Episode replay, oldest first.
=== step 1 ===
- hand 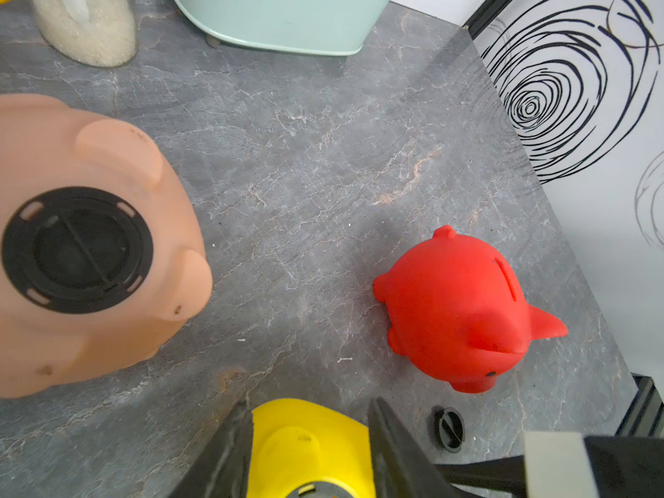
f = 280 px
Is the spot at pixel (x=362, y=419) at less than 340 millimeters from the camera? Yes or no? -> yes
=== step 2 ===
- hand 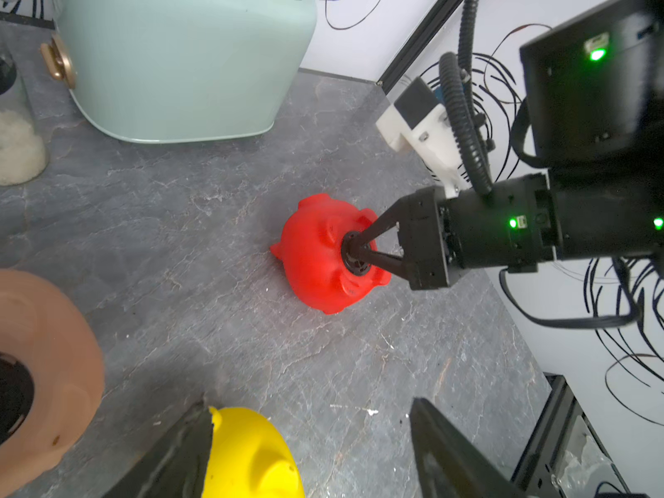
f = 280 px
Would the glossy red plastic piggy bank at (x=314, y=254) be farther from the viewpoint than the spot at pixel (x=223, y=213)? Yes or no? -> no
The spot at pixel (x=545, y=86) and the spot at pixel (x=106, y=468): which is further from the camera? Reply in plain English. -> I think the spot at pixel (x=106, y=468).
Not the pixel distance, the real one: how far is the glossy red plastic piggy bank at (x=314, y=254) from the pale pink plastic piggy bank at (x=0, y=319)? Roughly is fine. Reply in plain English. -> They're about 206 millimeters apart.
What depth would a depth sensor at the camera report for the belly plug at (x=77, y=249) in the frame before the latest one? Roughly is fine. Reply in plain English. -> It's roughly 97 millimeters from the lens.
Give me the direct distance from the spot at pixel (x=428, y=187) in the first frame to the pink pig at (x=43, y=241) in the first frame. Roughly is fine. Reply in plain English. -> Looks like 376 millimeters.
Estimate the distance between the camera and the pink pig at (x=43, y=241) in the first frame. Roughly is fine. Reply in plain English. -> Estimated at 90 millimeters.
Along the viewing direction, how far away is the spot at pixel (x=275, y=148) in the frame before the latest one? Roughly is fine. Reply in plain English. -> 271 millimeters from the camera.
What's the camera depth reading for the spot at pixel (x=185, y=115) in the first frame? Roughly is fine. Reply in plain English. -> It's about 231 millimeters away.
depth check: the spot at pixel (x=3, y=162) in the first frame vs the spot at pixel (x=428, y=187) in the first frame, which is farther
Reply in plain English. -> My answer is the spot at pixel (x=428, y=187) in the first frame.
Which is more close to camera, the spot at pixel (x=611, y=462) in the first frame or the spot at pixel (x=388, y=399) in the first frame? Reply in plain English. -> The spot at pixel (x=611, y=462) in the first frame is the nearer one.
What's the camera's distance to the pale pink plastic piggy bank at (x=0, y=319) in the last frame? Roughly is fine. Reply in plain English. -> The pale pink plastic piggy bank at (x=0, y=319) in the last frame sits about 118 millimeters away.
